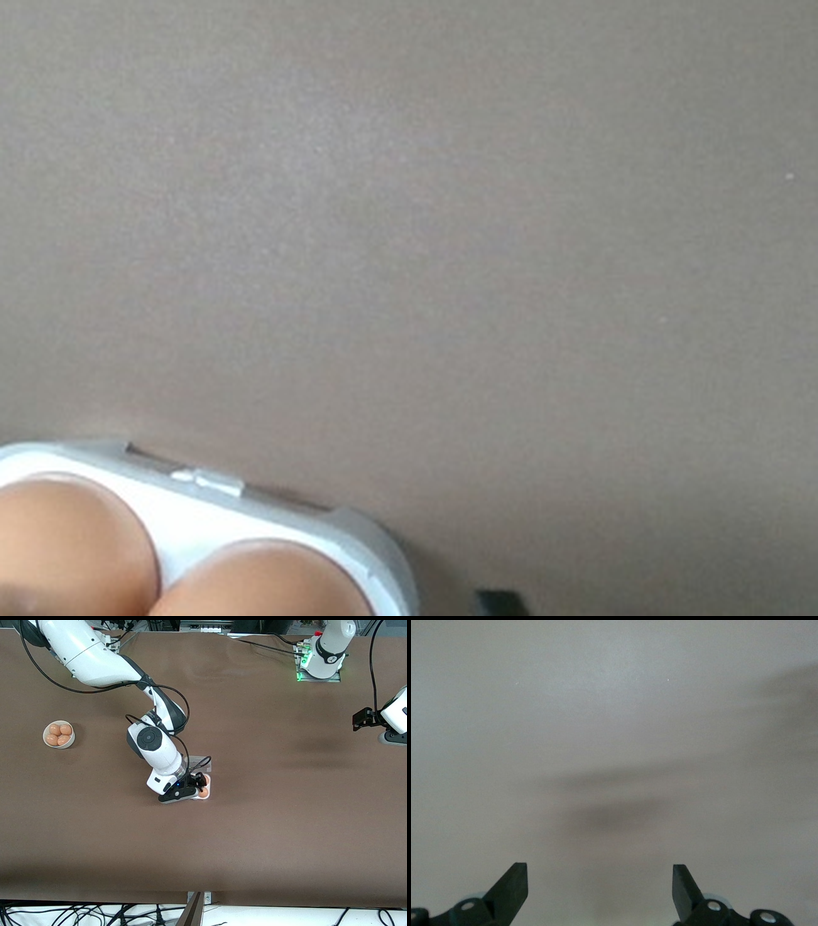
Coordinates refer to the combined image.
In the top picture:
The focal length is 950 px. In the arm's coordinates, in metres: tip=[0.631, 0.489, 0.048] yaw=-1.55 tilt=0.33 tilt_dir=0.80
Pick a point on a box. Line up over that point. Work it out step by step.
Box: at (199, 516)
Where the gripper would land: (214, 615)
Error right in the picture ≈ -0.010 m
Error up in the picture ≈ 0.013 m
Picture right, in the arm's axes = (cos(yaw), sin(yaw)) = (cos(-1.55), sin(-1.55)) = (0.021, -1.000)
Picture up, in the arm's axes = (-sin(yaw), cos(yaw)) = (1.000, 0.021)
Move = error right × picture right + error up × picture up = -0.010 × (0.021, -1.000) + 0.013 × (1.000, 0.021) = (0.013, 0.010) m
New position = tip + move = (0.631, 0.489) + (0.013, 0.010) = (0.644, 0.499) m
Length of the move = √(0.013² + 0.010²) = 0.016 m
Lined up before moving (within 0.02 m)? 0.016 < 0.02, so yes
